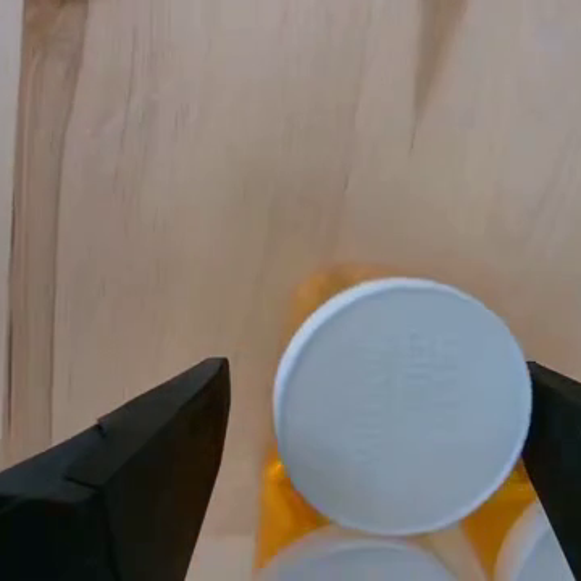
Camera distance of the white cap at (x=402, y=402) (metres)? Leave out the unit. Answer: 0.091
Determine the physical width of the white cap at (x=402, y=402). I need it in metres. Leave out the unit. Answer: 0.045
